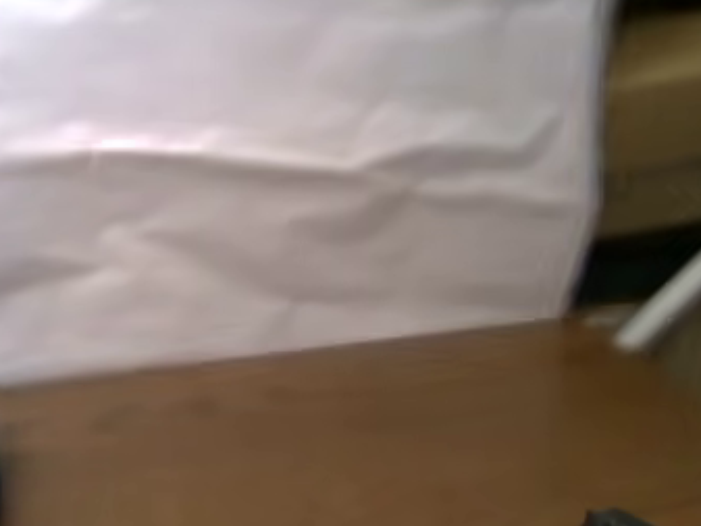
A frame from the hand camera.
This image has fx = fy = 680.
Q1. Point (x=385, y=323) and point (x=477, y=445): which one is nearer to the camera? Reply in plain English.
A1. Closer: point (x=477, y=445)

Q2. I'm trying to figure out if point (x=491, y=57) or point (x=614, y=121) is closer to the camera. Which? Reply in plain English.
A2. Point (x=491, y=57) is closest.

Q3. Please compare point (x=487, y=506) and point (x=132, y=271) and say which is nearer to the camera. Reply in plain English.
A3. The nearer one is point (x=487, y=506).

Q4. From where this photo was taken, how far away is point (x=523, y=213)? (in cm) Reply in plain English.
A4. It's about 75.7 cm away.

